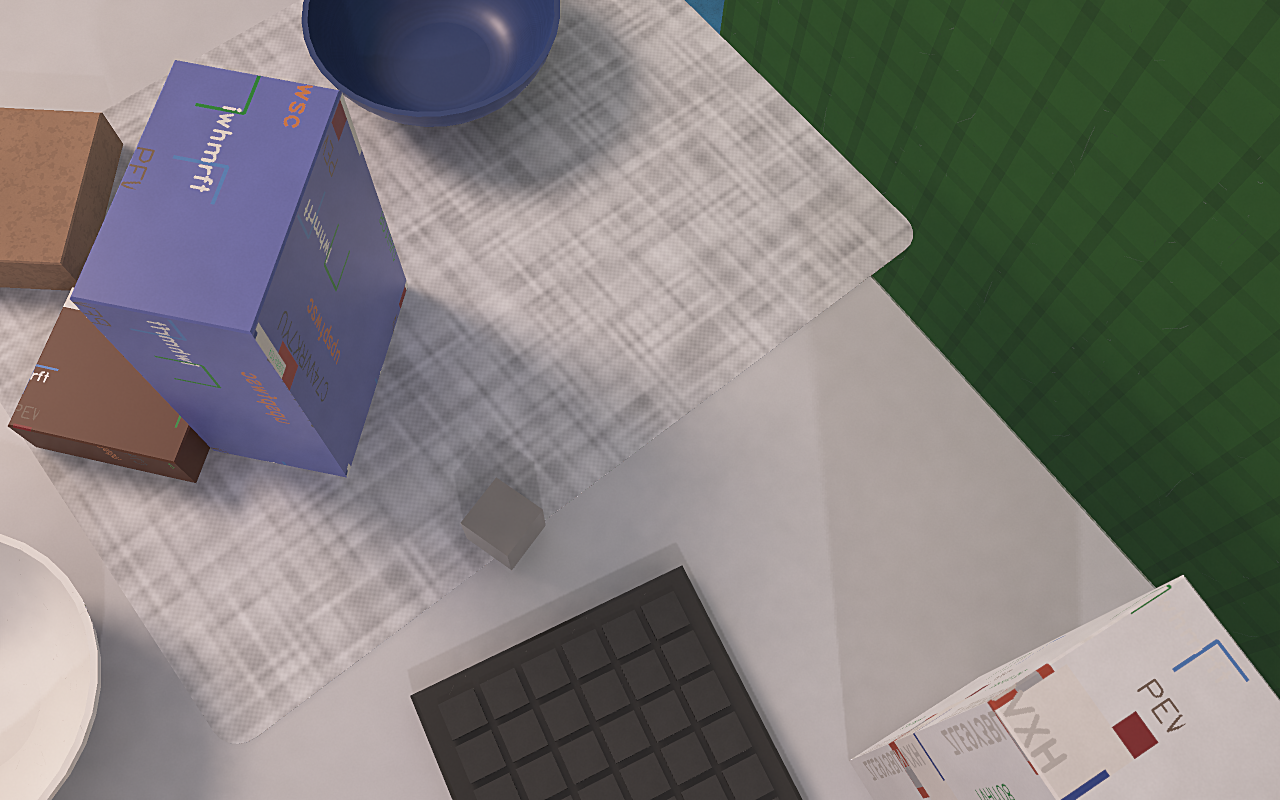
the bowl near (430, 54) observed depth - 61.9 centimetres
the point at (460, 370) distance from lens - 55.3 centimetres
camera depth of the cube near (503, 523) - 49.8 centimetres
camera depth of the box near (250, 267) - 39.6 centimetres
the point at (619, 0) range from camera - 64.1 centimetres
